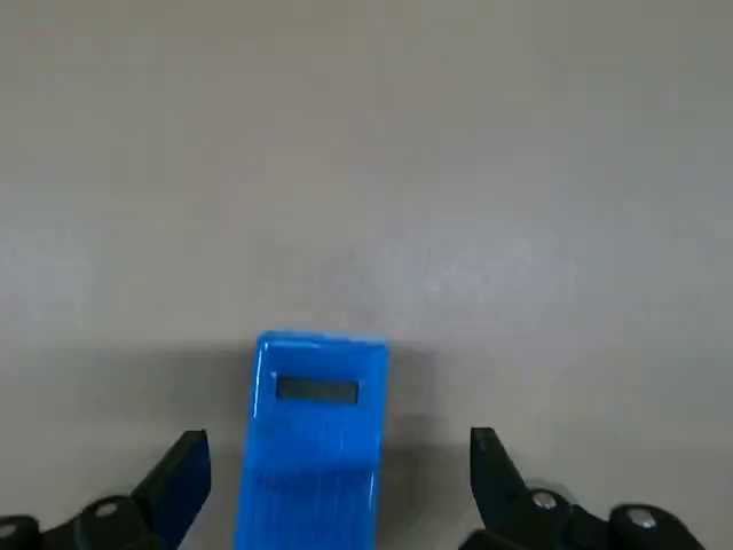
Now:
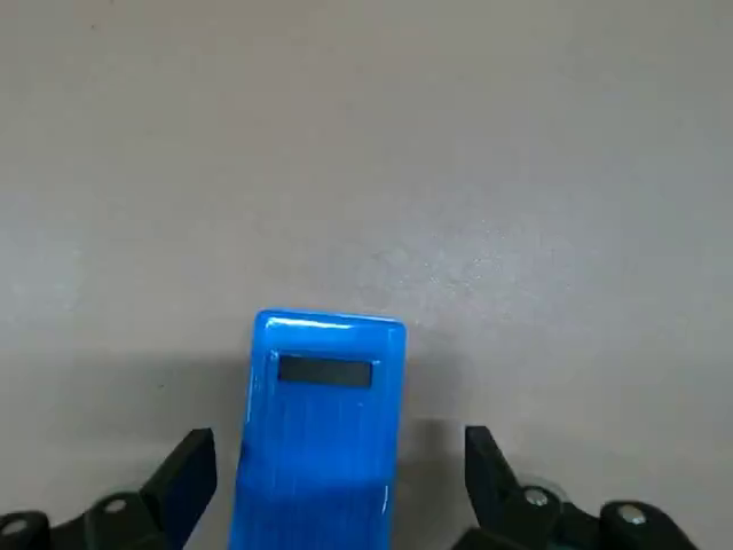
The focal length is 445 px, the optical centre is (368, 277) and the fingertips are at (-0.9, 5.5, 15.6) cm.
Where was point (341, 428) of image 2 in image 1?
[331, 436]
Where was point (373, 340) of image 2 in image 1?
[359, 362]
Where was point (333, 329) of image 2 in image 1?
[324, 353]
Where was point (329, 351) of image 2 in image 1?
[320, 372]
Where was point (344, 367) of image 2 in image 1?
[333, 385]
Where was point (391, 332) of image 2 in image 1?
[375, 354]
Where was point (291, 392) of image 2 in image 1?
[287, 407]
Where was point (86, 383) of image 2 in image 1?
[95, 375]
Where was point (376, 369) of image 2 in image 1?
[361, 387]
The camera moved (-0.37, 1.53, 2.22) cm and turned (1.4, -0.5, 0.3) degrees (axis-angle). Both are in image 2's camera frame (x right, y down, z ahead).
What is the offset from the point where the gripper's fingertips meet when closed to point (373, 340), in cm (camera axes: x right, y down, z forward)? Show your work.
Match in image 1: (359, 362)
Lens distortion: small
Without the rotation = (359, 362) rotated by (-1.4, 0.5, -0.3) degrees = (363, 373)
Parallax in y = 373 - 340 = 33 px
Pixels from centre = 373 - 277 = 96 px
Depth = (focal length * move down - pixels from centre * move ahead) / parallax = (445 * 1.53 - 96 * 2.22) / 33 = (680.85 - 213.12) / 33 = 467.73 / 33 = 14.2 cm
Right of the camera = (x - centre x) * depth / focal length = (373 - 368) * 14.2 / 445 = 0.2 cm
Down from the camera = (y - centre y) * depth / focal length = (340 - 277) * 14.2 / 445 = 2.0 cm
From the fingertips = (right, down, depth) - fingertips = (0.2, 2.0, 14.2) - (-0.9, 5.5, 15.6) = (1.1, -3.5, -1.4) cm
Between the fingers? no
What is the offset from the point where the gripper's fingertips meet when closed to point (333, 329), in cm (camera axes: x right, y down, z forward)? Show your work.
Match in image 1: (324, 353)
Lens distortion: small
Without the rotation = (324, 353) rotated by (-1.4, 0.5, -0.3) degrees = (328, 364)
Parallax in y = 364 - 329 = 35 px
Pixels from centre = 364 - 277 = 87 px
Depth = (focal length * move down - pixels from centre * move ahead) / parallax = (445 * 1.53 - 87 * 2.22) / 35 = (680.85 - 193.14) / 35 = 487.71 / 35 = 13.9 cm
Right of the camera = (x - centre x) * depth / focal length = (333 - 368) * 13.9 / 445 = -1.1 cm
Down from the camera = (y - centre y) * depth / focal length = (329 - 277) * 13.9 / 445 = 1.6 cm
From the fingertips = (right, down, depth) - fingertips = (-1.1, 1.6, 13.9) - (-0.9, 5.5, 15.6) = (-0.2, -3.9, -1.7) cm
Between the fingers? no
